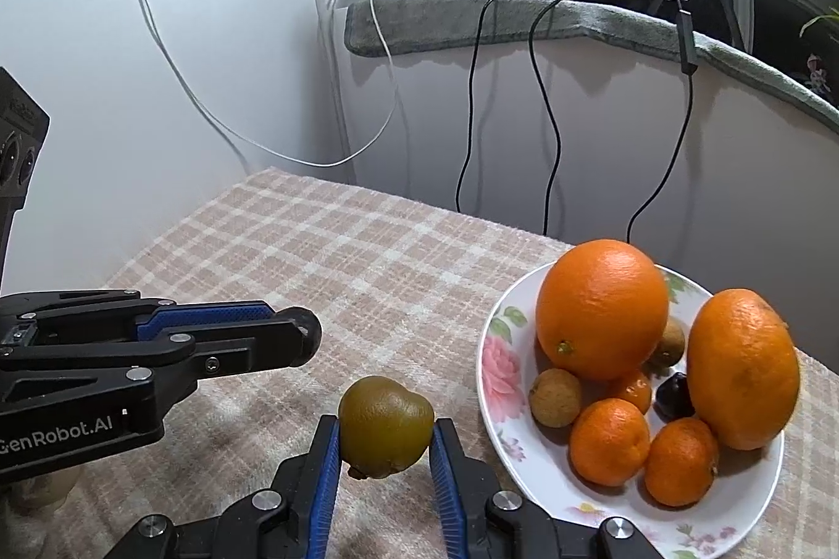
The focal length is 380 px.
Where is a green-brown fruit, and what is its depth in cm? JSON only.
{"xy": [384, 422], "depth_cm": 10.9}
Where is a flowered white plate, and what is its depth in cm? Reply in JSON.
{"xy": [504, 347], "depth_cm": 17.4}
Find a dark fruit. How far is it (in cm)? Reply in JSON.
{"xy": [672, 403], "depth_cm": 14.6}
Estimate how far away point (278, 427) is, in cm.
19.0
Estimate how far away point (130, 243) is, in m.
0.330
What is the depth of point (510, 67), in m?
0.328
